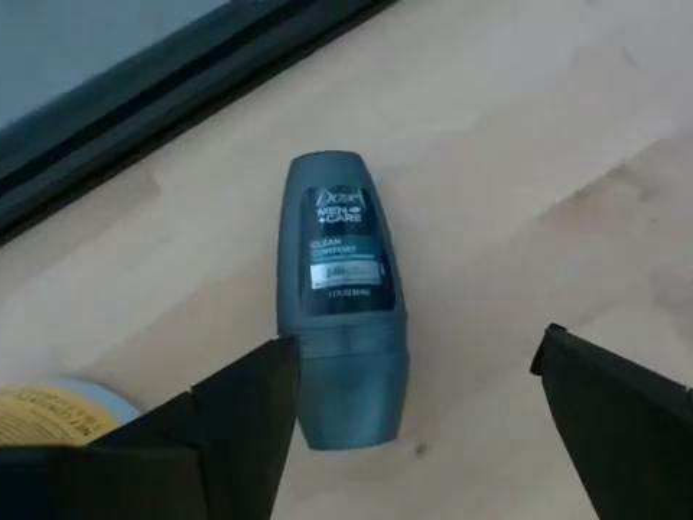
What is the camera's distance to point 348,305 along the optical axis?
0.148m

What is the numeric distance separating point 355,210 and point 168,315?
0.320 ft

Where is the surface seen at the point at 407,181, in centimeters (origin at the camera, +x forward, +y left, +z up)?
(19.5, -2.6, 3.3)

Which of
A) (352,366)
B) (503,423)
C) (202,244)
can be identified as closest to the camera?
(352,366)

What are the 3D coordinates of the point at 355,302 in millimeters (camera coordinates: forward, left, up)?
(149, -3, -14)

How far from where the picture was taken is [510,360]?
7.19 inches

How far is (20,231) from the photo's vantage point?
0.213m

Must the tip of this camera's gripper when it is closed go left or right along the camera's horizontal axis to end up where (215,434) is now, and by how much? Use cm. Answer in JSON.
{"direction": "left", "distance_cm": 3.5}

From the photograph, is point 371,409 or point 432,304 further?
point 432,304

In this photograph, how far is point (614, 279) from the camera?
18.1cm

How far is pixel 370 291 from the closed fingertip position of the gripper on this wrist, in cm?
4.5

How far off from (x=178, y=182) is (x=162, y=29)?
0.071 meters

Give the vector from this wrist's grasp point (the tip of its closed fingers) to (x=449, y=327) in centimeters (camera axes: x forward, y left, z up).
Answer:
(7.8, -2.5, -0.7)

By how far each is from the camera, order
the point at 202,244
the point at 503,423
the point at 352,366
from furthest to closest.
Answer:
the point at 202,244 → the point at 503,423 → the point at 352,366

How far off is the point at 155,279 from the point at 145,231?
21 millimetres

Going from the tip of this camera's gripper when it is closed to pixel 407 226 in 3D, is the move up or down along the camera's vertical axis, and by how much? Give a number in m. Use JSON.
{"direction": "up", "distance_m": 0.034}

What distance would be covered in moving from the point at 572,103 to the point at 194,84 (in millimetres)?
157

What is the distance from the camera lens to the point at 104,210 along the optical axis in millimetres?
211

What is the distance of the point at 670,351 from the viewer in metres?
0.175

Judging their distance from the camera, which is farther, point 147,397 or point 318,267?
point 147,397

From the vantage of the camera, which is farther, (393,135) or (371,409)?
(393,135)

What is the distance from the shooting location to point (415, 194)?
0.194 m

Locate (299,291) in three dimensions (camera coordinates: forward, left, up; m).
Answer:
(0.151, 0.015, -0.010)

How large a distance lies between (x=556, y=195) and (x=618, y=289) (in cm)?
4.5

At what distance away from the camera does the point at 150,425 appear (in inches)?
2.57

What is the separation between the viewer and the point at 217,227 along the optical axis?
0.203 m

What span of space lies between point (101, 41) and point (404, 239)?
0.541 feet
